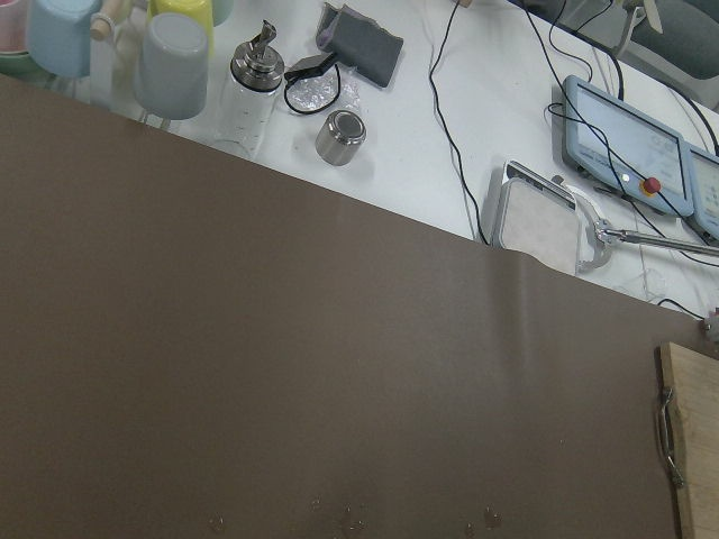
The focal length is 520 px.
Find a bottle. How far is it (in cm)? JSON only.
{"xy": [251, 89], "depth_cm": 51.4}
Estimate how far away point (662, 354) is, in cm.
66.8
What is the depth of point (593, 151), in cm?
92.5
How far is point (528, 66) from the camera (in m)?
1.001
